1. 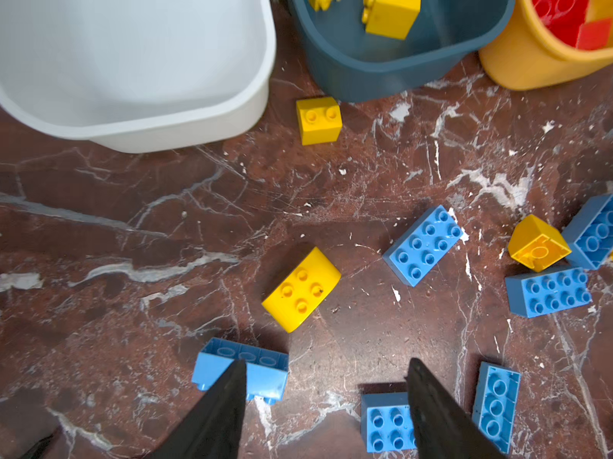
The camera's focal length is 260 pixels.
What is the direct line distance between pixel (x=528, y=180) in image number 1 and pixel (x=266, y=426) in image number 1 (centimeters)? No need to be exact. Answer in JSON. {"value_cm": 32}
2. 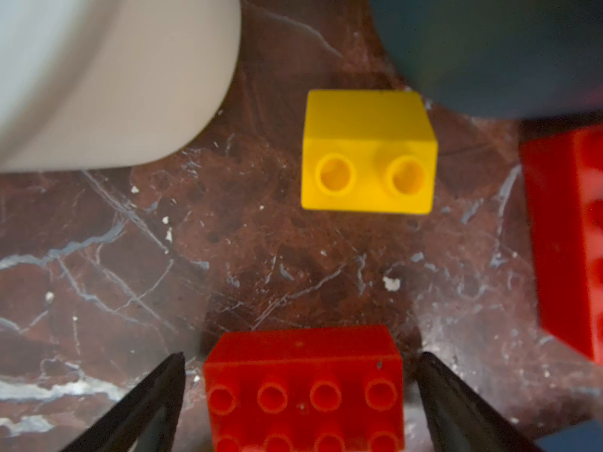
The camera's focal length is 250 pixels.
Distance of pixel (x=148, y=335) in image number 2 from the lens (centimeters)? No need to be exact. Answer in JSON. {"value_cm": 10}
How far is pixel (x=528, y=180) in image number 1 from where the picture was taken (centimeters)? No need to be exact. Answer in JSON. {"value_cm": 24}
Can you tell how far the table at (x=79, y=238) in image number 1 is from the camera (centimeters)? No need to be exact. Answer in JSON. {"value_cm": 22}
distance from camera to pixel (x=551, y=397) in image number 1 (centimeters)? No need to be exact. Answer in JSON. {"value_cm": 23}
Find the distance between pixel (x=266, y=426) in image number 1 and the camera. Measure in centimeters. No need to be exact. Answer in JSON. {"value_cm": 21}
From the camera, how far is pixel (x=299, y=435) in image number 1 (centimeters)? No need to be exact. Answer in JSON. {"value_cm": 21}
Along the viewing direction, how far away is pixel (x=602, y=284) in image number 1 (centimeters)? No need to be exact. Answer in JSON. {"value_cm": 24}
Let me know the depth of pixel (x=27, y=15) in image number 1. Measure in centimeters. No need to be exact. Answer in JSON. {"value_cm": 18}
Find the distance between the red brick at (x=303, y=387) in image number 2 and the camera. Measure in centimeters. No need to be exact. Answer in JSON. {"value_cm": 8}
